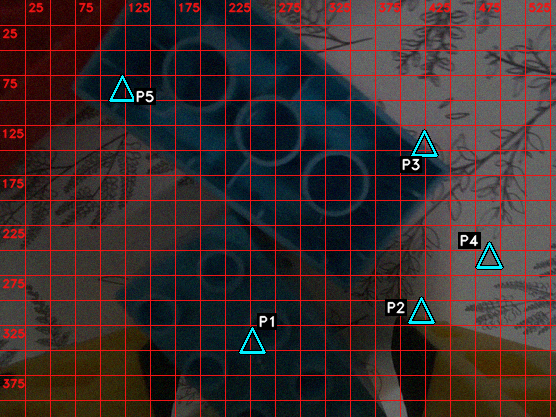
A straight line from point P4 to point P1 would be 70mm long.
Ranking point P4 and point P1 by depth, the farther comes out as point P4.
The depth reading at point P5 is 67mm.
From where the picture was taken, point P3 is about 87mm away.
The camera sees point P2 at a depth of 96mm.
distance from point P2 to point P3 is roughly 47mm
